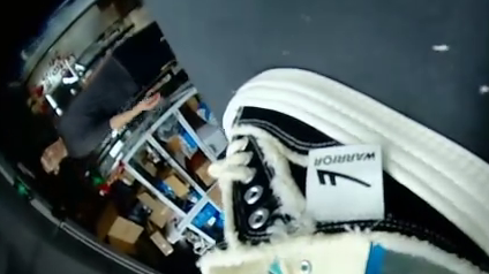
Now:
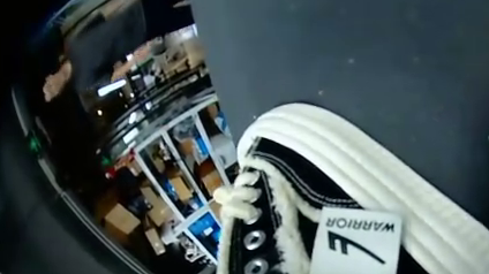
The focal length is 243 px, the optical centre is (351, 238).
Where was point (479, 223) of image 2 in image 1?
[455, 144]
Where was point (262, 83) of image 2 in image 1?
[237, 62]
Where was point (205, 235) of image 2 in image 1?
[209, 225]
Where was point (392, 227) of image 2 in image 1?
[373, 155]
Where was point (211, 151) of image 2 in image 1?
[199, 142]
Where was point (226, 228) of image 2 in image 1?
[226, 193]
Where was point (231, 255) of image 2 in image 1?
[234, 213]
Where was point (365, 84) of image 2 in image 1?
[329, 40]
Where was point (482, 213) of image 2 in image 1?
[456, 133]
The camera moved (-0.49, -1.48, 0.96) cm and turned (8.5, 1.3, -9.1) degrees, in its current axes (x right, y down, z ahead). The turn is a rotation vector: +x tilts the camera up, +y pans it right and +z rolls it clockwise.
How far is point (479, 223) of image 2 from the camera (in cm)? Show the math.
Same point in image 1: (455, 144)
Lens distortion: too large to triangulate
Estimated depth ≈ 9.8 cm
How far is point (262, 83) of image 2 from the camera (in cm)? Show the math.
Same point in image 1: (237, 62)
Lens distortion: too large to triangulate
Estimated depth ≈ 18.0 cm
